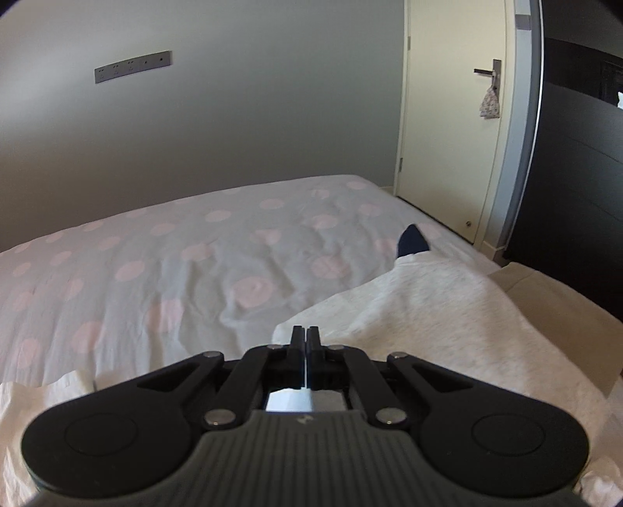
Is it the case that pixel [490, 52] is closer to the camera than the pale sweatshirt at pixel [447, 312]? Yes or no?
No.
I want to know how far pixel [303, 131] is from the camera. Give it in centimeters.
158
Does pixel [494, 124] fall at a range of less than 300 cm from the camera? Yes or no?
Yes.
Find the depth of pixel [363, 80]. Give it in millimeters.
1535
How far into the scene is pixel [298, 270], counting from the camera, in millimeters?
527
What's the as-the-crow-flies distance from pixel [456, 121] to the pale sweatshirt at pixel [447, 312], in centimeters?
162
